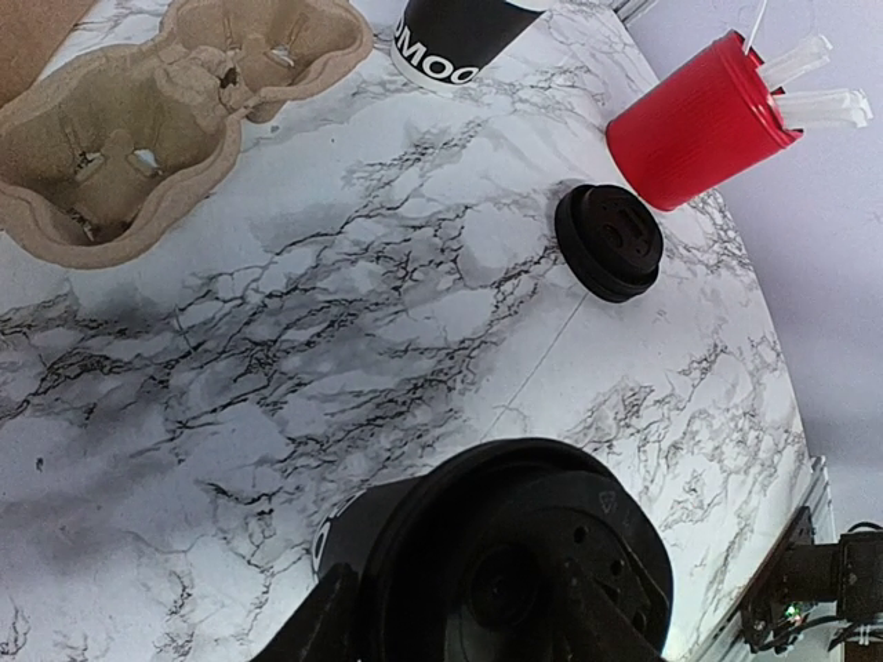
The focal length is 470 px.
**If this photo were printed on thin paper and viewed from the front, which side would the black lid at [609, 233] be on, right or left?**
Right

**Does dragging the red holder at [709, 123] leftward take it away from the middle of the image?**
No

